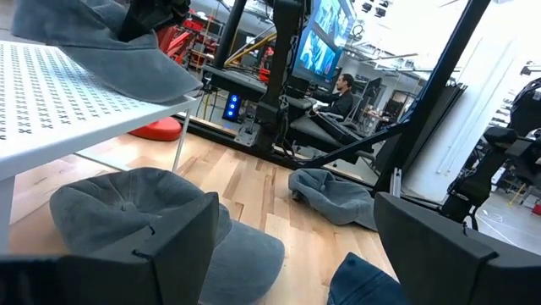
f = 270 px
Q: With this view, which vertical direction should the gripper go to avoid bumping into the blue fabric at pixel 363,286?
A: Up.
Q: Judging by the photo, is the grey hat at pixel 106,206 more to the left or more to the right than the blue fabric at pixel 363,286?
A: Left.
Q: Quick one: down or up in the image to get the gripper lined up with the grey hat at pixel 106,206?
A: Down.
Q: Would the fingertips undershoot the level of the grey hat at pixel 106,206 were the gripper moved 230 millimetres forward along its axis?
A: No.
